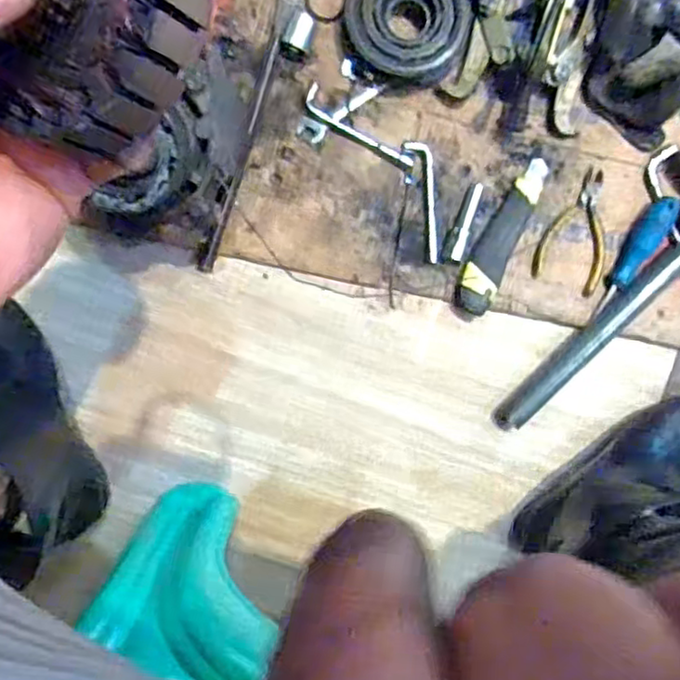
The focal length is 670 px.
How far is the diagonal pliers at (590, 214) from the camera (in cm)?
66.3
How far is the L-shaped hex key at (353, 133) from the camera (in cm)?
64.1
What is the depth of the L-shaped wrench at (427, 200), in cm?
64.5
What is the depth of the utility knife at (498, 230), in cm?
64.7
